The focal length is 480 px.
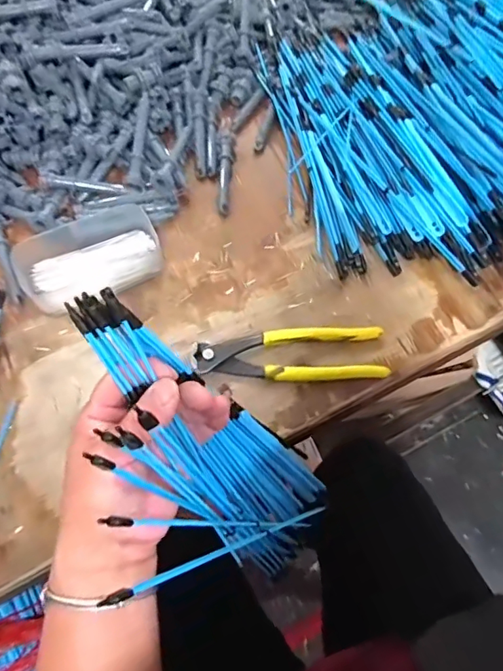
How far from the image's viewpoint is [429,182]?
44.1 cm

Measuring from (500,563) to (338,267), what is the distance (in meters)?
0.988

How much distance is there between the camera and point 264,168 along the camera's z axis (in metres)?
0.523

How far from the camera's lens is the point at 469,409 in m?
1.204

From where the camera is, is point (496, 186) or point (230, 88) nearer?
point (496, 186)

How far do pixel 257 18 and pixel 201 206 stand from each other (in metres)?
0.265

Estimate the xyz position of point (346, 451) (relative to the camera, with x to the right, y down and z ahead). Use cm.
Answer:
(11.9, 14.3, 57.7)

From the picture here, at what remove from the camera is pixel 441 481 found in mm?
1148

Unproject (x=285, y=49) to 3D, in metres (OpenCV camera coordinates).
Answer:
(0.040, -0.308, 0.530)

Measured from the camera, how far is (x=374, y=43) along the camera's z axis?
1.648ft

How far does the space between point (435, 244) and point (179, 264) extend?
0.782ft

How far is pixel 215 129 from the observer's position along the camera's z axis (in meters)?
0.533

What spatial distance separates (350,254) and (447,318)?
110mm

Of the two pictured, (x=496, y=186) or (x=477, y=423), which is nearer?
(x=496, y=186)

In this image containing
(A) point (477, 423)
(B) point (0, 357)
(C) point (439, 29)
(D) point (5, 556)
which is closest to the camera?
(D) point (5, 556)

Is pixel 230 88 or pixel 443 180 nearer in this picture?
pixel 443 180

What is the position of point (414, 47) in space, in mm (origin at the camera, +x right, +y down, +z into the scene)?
(172, -298, 498)

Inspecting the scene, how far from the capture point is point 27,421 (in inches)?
15.94

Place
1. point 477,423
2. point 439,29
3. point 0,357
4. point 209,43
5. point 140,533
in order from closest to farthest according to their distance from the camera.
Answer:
point 140,533, point 0,357, point 439,29, point 209,43, point 477,423

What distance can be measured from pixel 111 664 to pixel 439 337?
1.132 feet

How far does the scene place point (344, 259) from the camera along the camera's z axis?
45.8cm

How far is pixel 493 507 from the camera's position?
43.70 inches

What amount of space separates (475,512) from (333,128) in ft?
3.295
